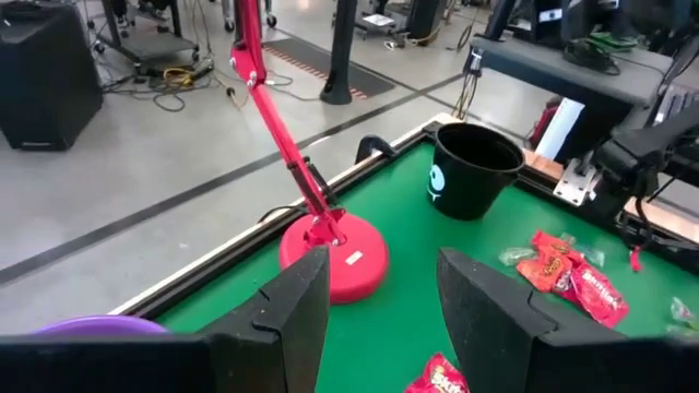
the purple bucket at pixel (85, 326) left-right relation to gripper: left
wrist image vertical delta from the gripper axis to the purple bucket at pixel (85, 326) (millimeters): 113 down
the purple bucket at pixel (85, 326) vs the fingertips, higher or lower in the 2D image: lower
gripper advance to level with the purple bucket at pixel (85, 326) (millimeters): 104
